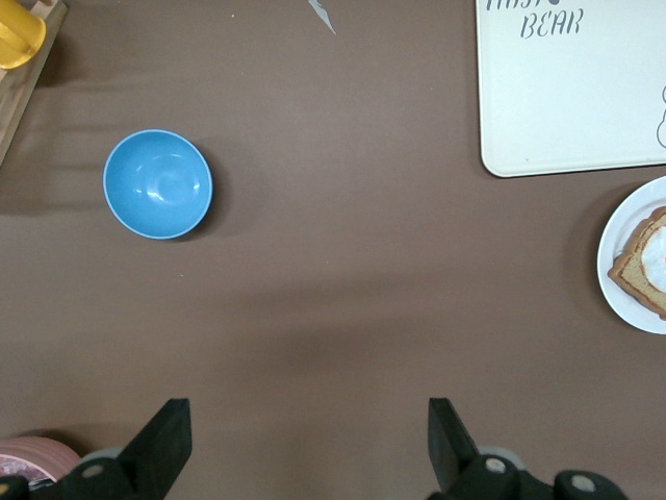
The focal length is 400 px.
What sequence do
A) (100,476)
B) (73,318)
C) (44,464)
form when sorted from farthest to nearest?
(73,318) > (44,464) > (100,476)

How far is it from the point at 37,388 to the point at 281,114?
0.524 m

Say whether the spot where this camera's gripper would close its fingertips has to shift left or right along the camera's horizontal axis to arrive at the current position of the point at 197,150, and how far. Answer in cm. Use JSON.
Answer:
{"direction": "left", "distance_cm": 16.0}

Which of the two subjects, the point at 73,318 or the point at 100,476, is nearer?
the point at 100,476

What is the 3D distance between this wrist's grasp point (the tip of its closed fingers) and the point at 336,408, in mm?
454

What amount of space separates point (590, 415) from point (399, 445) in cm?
28.9

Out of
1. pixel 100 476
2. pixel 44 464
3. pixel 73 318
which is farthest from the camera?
pixel 73 318

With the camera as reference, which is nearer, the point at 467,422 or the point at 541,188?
the point at 541,188

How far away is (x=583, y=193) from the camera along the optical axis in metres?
0.554

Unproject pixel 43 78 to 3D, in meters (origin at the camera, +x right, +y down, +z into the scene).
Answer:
(-0.384, -0.231, 0.524)

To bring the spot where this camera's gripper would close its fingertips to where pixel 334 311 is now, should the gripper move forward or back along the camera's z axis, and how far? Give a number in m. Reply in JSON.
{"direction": "forward", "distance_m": 0.406}

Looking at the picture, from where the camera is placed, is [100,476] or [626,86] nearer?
[100,476]

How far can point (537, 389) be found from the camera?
58.8cm

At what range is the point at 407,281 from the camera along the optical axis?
566 millimetres

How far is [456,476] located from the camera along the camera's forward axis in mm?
112

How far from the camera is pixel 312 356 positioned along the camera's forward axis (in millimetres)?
577

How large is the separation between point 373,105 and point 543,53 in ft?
0.775

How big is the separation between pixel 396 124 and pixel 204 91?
259mm

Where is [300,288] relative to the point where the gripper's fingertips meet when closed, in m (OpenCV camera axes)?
(-0.040, -0.016, 0.401)

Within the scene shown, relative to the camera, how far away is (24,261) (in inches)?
21.83

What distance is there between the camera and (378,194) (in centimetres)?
55.0

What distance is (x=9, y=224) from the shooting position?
54.7 cm

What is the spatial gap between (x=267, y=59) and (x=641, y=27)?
0.492 metres

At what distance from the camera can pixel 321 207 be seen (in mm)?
552

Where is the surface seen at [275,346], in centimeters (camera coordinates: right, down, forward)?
(-8.7, 13.1, 57.5)

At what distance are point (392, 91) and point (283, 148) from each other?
164mm

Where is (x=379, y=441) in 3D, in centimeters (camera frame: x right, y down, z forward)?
(6.4, 27.6, 59.5)
